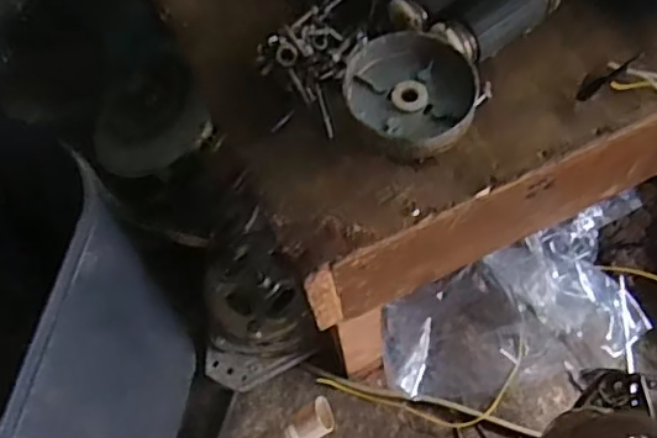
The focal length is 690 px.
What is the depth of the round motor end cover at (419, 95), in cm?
39.9
